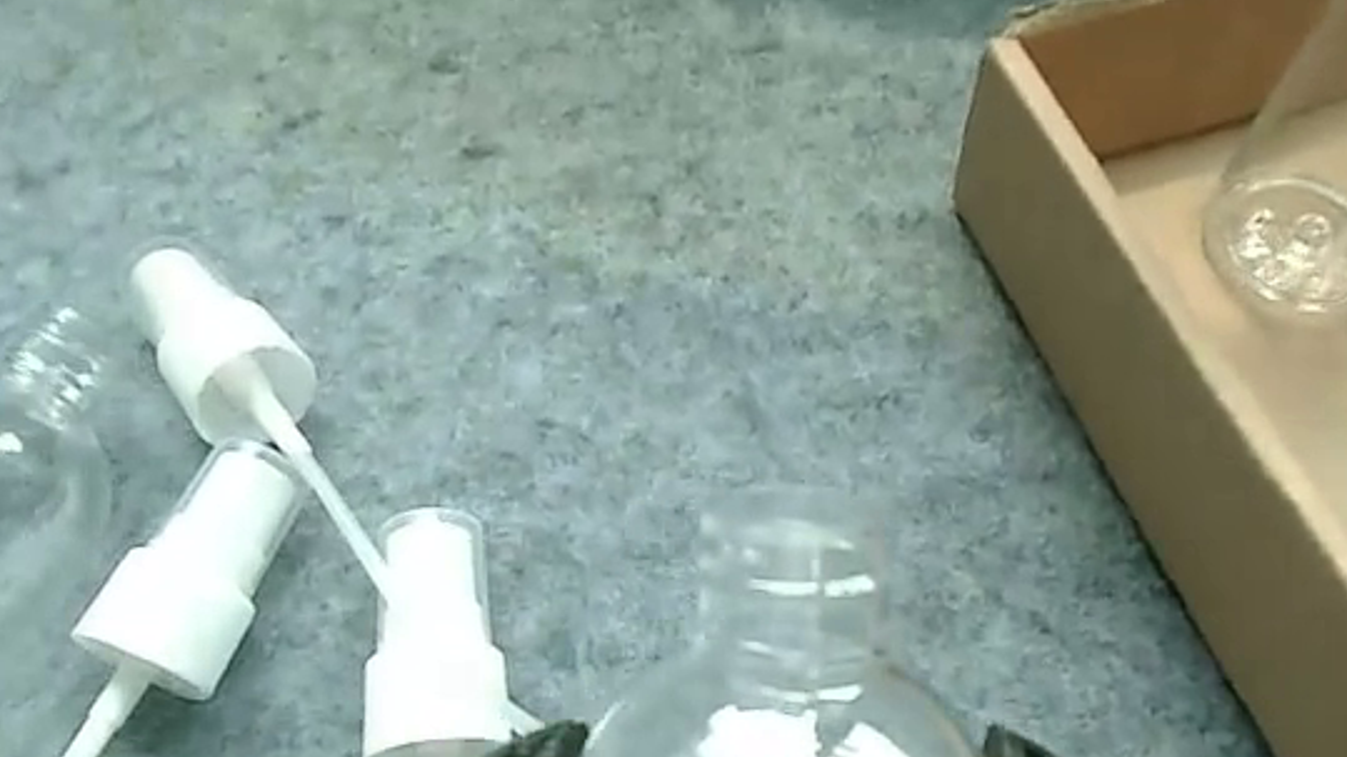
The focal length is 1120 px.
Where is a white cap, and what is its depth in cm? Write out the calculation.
Location: (438, 670)
Opposite edges: (378, 644), (493, 644)
Span in pixels = 493 − 378 = 115 px
Actual span ≈ 1.8 cm
Depth = focal length × actual span ÷ span in pixels = 1120 × 1.8 ÷ 115 = 17.5 cm
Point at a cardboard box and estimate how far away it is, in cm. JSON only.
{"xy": [1298, 470], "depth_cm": 16.5}
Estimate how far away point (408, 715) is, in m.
0.170
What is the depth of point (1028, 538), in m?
0.206
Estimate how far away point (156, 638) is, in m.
0.177
